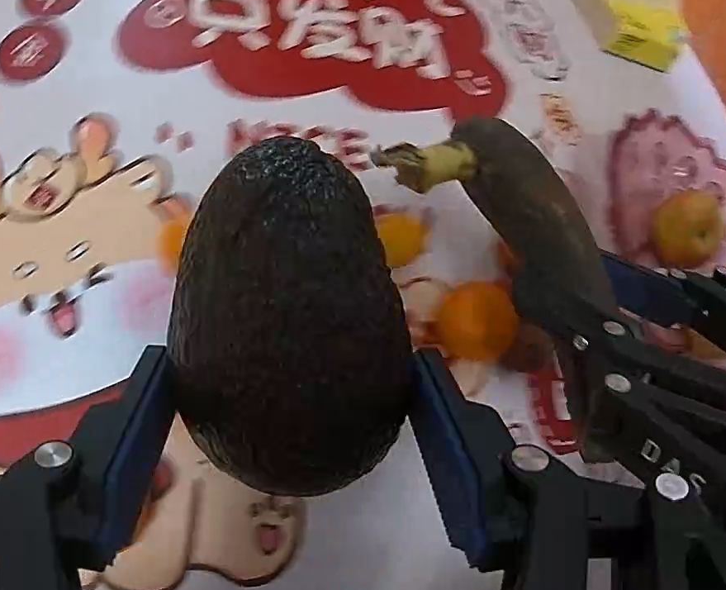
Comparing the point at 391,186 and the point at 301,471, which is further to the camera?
the point at 391,186

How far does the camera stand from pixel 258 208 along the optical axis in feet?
0.290

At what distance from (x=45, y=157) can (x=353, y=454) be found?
0.839 feet

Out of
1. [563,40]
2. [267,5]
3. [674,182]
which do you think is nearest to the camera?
[267,5]

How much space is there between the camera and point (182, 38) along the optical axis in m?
0.306

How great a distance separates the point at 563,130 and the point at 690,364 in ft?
1.095

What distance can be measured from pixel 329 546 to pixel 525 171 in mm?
196

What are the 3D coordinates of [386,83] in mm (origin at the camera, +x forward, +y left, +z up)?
(350, -21, 153)

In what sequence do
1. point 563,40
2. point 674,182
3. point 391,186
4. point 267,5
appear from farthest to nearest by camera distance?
point 563,40 → point 674,182 → point 267,5 → point 391,186

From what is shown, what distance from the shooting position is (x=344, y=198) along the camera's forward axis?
3.80 inches

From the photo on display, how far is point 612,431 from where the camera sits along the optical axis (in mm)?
113

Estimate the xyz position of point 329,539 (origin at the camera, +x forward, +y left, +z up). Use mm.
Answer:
(236, 13, -124)

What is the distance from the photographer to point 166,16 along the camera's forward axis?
30.8 centimetres

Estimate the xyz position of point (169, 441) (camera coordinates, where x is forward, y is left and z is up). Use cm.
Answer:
(22.6, 9.0, -7.3)

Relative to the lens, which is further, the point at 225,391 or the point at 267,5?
the point at 267,5

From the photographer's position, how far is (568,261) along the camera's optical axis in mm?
164

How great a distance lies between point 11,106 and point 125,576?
0.283 m

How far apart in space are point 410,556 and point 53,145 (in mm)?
309

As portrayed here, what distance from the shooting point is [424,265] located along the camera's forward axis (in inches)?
12.06

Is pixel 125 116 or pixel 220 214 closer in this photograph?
pixel 220 214

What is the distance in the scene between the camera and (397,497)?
0.255 m

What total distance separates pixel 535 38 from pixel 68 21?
430mm

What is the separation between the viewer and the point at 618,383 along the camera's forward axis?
11.9 cm
